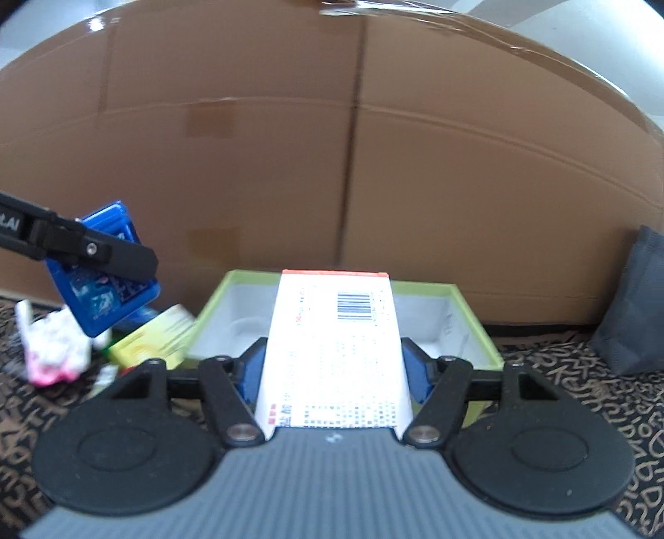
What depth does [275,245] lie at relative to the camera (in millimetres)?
404

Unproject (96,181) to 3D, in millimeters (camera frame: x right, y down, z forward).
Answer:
(-340, -130, 331)

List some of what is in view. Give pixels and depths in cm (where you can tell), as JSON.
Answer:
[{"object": "tall cardboard wall", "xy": [332, 166], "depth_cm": 36.7}, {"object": "patterned cloth", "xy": [581, 365], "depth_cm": 35.2}, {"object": "dark grey bag", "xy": [634, 306]}, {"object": "green box", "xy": [472, 324], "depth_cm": 29.9}, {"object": "yellow box", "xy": [153, 336], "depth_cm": 30.1}]

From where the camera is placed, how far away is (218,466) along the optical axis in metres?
0.04

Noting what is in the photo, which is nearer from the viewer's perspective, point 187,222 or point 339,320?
point 339,320

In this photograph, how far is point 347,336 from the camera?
0.12 metres

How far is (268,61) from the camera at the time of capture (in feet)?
1.00

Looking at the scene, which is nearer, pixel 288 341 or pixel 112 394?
pixel 112 394

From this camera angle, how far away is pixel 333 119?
341mm

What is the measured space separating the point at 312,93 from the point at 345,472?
37.9cm

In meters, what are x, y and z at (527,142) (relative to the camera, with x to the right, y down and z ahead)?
(0.292, -0.189, 0.350)

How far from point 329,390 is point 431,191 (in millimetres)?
350

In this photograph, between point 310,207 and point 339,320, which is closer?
point 339,320

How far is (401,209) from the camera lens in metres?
0.39

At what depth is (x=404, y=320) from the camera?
0.41 meters

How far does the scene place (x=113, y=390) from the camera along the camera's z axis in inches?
2.52

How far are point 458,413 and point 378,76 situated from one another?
1.240 feet

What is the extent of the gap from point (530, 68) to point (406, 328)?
1.449 feet
